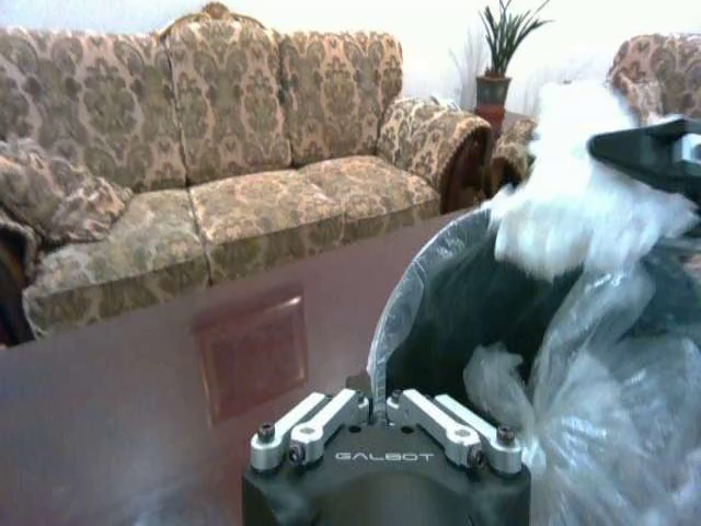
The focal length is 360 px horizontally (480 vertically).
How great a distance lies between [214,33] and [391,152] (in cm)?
101.9

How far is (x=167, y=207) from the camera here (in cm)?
151.2

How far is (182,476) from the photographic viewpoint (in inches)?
21.14

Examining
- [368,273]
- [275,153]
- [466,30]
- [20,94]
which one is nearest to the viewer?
[368,273]

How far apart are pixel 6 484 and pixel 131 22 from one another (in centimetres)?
178.2

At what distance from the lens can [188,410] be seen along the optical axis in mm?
636

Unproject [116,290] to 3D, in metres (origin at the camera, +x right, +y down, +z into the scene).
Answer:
(-0.800, 0.061, 1.182)

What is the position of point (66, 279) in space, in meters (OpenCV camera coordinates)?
(-0.929, 0.032, 1.131)

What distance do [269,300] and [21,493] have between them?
504 mm

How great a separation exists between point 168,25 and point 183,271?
3.464 feet

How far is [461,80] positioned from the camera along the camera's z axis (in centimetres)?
284.5

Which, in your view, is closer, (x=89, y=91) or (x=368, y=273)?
(x=368, y=273)

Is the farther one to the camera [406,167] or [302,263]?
[406,167]

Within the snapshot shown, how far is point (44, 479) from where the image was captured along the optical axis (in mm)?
540

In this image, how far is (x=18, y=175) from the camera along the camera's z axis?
115.8cm

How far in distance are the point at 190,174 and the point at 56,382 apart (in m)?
1.174

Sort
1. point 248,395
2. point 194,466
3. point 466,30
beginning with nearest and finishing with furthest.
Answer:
point 194,466 → point 248,395 → point 466,30

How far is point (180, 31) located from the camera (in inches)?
65.77

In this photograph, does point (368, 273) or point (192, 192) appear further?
point (192, 192)

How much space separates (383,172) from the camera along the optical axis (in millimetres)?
1839

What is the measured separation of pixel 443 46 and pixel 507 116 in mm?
672

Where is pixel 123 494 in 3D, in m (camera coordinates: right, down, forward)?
(-0.341, 0.251, 0.517)

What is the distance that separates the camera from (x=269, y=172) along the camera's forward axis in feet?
6.030
